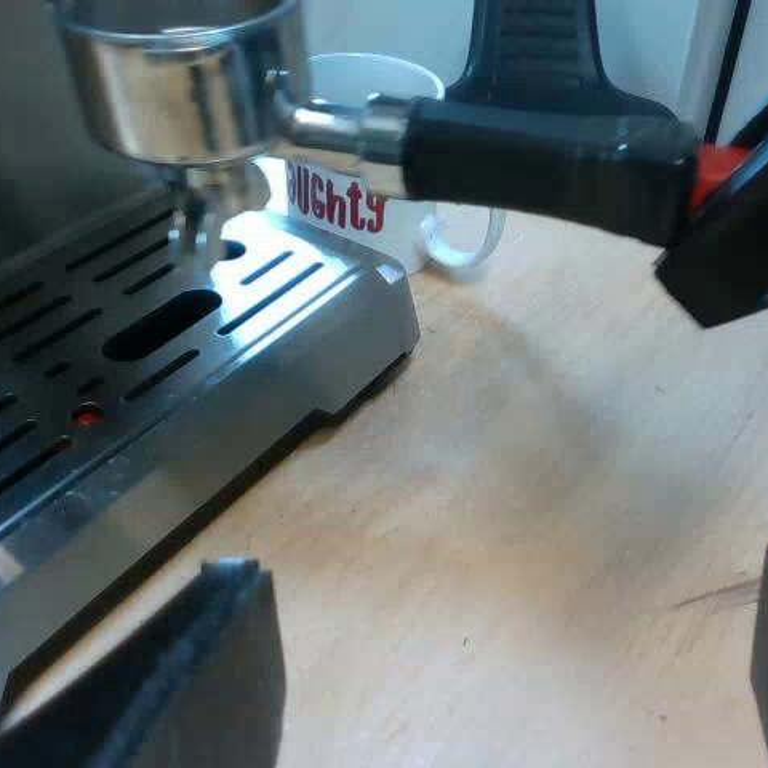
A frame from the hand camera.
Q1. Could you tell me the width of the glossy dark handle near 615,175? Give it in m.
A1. 0.024

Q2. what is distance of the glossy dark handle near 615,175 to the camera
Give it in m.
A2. 0.230

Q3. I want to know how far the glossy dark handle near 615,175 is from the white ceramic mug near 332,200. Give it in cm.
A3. 28.6

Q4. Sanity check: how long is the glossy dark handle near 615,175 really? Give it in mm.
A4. 73

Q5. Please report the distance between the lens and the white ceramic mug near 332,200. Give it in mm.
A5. 490

